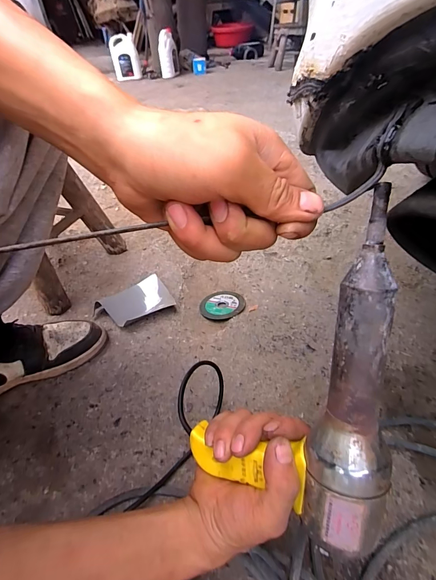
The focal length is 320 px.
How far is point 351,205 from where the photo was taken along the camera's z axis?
0.893m

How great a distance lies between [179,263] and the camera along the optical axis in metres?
0.732

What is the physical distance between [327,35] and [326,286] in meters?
0.512

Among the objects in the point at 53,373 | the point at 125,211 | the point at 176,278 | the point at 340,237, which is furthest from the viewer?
the point at 125,211

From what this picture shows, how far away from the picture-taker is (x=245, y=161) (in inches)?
6.24

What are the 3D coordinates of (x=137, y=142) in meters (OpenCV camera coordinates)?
(-0.039, -0.071, 0.159)

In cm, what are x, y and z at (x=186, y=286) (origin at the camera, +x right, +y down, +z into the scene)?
(-6.5, -0.6, 67.0)

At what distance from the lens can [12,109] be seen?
18.9 centimetres

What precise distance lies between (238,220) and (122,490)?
362 mm

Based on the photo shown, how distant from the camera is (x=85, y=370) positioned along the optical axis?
51.5 cm

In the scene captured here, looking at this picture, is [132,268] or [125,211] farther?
[125,211]

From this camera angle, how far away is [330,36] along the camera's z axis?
177 mm

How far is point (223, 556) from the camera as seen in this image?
0.803ft

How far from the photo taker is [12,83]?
0.176 meters

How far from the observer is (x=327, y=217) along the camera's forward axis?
0.844m

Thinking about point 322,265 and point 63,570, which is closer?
point 63,570

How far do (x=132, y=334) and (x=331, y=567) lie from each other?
414 millimetres

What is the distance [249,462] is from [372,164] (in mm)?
229

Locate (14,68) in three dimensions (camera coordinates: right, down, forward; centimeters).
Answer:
(-10.7, -11.6, 17.2)

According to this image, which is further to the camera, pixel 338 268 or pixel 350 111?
pixel 338 268

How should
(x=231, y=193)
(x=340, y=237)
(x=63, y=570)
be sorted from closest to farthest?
(x=231, y=193) < (x=63, y=570) < (x=340, y=237)

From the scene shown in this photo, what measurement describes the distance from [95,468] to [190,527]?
0.201m

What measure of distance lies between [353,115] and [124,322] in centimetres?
47.3
